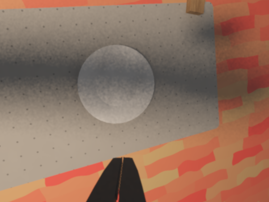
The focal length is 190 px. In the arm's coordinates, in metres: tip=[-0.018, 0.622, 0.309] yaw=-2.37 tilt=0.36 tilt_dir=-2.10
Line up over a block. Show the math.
Block: pixel (195, 4)
Spot straight below the gripper: (87, 101)
Offset right in the picture: about 0.227 m
Offset up in the picture: about 0.192 m
Picture right, in the arm's axes = (cos(yaw), sin(yaw)) = (cos(-2.37), sin(-2.37)) = (-0.717, -0.697)
Picture up, in the arm's axes = (-sin(yaw), cos(yaw)) = (0.697, -0.717)
Move = offset right * picture right + offset up * picture up = 0.227 * (-0.717, -0.697) + 0.192 * (0.697, -0.717) = (-0.029, -0.296) m
Goal = tip + move = (-0.018, 0.622) + (-0.029, -0.296) = (-0.047, 0.326) m
Length of the move = sqrt((-0.029)^2 + (-0.296)^2) = 0.297 m
Lined up to begin with (within 0.02 m)? 0.297 >= 0.02, so no
